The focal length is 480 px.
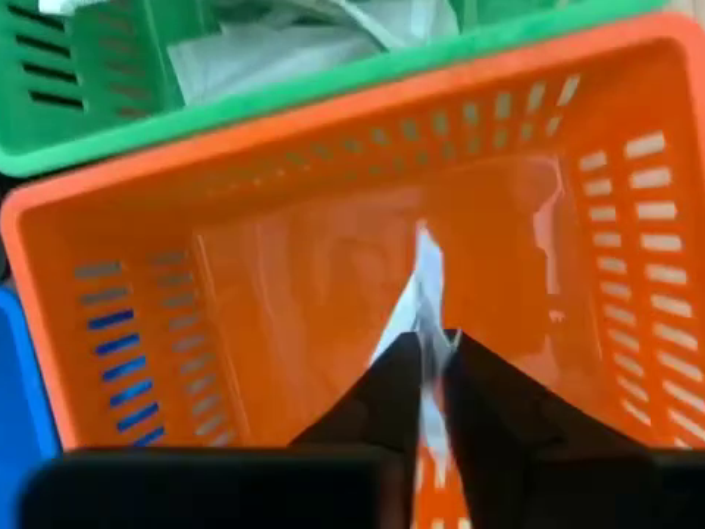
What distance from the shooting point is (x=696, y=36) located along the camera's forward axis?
0.078m

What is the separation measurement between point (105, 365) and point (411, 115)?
101mm

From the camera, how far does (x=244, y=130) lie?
0.099 meters

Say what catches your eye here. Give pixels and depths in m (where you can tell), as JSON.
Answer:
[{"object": "thin pale packet", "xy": [428, 272]}, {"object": "orange tray", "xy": [353, 279], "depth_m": 0.154}]

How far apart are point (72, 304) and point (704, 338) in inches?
5.71

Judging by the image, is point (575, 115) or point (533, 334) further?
point (533, 334)

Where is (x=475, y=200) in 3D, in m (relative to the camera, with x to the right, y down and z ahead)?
(0.037, -0.019, 0.143)

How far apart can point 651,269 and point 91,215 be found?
0.137 meters

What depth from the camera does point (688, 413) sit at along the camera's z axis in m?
0.103

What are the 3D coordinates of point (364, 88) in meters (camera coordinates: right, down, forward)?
(0.003, -0.034, 0.093)

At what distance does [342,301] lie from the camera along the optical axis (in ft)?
0.511

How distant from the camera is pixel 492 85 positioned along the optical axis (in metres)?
0.089

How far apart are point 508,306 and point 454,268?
20 millimetres

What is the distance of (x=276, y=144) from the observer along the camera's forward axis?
10.1 cm

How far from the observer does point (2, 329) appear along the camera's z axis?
189 millimetres

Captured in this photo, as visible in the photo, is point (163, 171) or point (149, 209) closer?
point (163, 171)

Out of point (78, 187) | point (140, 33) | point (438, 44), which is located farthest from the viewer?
point (140, 33)

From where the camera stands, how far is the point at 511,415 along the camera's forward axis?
6.4 cm
